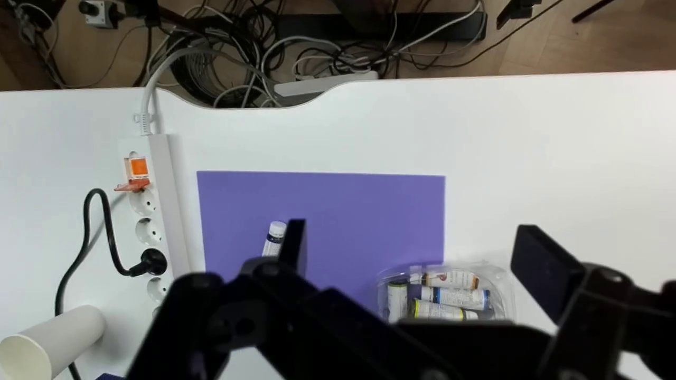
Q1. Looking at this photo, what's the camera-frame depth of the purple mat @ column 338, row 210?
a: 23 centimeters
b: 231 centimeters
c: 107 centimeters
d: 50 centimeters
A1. d: 50 centimeters

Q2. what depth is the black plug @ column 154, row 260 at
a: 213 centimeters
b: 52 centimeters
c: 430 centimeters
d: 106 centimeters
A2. b: 52 centimeters

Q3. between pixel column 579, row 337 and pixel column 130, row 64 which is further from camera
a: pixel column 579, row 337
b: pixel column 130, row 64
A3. b: pixel column 130, row 64

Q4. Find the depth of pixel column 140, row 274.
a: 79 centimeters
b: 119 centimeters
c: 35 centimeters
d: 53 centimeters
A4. d: 53 centimeters

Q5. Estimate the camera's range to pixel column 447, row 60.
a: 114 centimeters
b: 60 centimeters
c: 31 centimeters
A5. a: 114 centimeters

